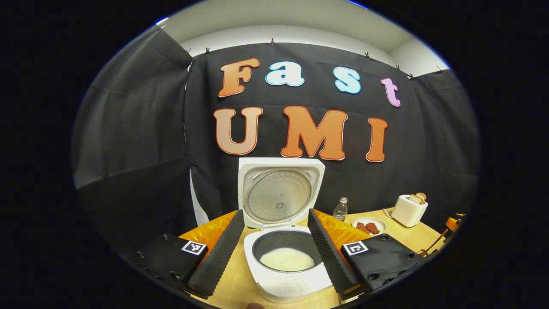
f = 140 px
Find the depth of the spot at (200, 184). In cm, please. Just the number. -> 87.2
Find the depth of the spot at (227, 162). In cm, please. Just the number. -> 84.4
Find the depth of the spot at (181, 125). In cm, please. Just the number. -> 76.2
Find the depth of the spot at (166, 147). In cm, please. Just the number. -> 62.3
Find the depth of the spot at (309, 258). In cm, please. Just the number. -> 31.8
